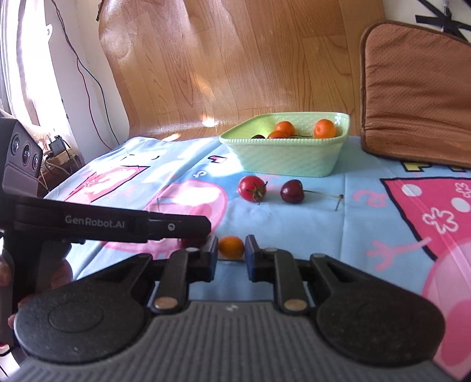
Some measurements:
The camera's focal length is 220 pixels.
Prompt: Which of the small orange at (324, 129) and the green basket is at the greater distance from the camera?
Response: The small orange

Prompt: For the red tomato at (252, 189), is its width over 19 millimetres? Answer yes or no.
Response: Yes

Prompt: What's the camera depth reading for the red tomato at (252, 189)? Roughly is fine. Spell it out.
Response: Two hundred twenty-seven millimetres

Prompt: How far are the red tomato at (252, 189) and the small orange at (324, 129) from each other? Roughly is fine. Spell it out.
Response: One hundred eighty-seven millimetres

